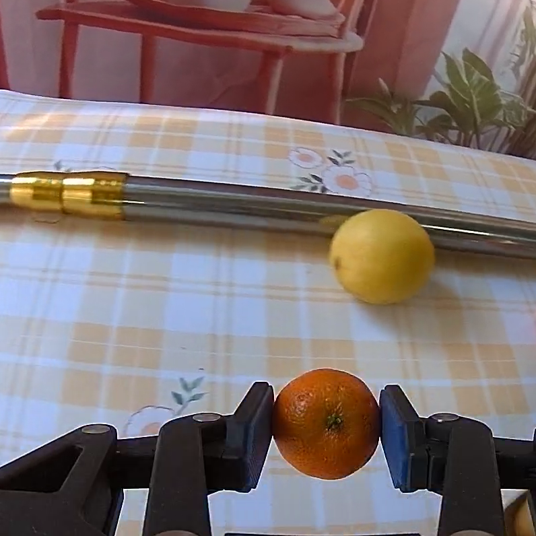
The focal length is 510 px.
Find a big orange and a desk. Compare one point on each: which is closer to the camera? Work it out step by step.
Big orange: at (325, 433), depth ≈ 13.2 cm
Desk: at (62, 306), depth ≈ 25.6 cm
Depths: 13.2 < 25.6
Closer to the camera: big orange
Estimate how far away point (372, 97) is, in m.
0.722
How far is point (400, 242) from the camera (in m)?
0.274
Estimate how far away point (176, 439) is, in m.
0.093
